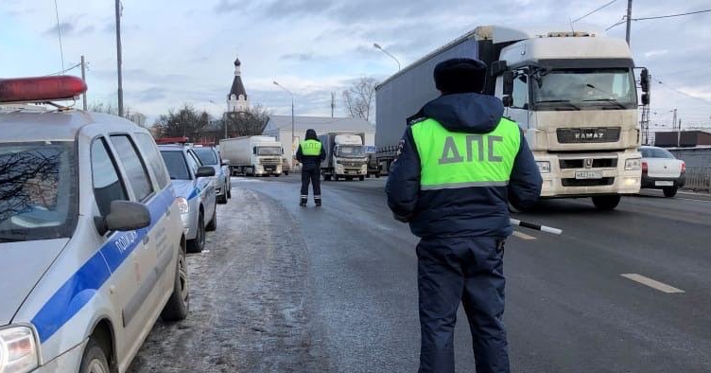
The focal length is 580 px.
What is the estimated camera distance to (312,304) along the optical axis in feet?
17.8

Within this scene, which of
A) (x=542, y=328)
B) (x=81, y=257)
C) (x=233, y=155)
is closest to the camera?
(x=81, y=257)

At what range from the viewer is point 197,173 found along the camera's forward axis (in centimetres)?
840

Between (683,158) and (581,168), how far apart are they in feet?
52.9

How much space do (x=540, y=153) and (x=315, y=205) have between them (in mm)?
5652

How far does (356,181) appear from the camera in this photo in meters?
34.1

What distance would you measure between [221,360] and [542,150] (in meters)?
8.70

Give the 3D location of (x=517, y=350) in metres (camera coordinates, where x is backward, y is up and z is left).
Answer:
(-4.20, -1.19, -1.18)

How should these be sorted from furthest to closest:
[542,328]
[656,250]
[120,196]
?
1. [656,250]
2. [542,328]
3. [120,196]

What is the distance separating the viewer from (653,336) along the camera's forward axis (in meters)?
4.48

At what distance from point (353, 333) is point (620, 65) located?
931 cm

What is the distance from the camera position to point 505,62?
38.6 feet

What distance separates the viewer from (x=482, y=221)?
290cm

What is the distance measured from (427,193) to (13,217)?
210 centimetres

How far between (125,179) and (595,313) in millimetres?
3986

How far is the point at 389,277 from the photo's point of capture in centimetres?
649

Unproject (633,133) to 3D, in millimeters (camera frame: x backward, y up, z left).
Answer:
(-11335, 1027, -5454)

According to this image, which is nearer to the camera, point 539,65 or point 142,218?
point 142,218

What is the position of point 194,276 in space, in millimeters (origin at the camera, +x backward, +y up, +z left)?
(-6564, -1017, 1814)

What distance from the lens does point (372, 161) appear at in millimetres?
38431

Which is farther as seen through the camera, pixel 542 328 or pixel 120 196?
pixel 542 328

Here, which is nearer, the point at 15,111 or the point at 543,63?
the point at 15,111

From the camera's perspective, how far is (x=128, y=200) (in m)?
3.68
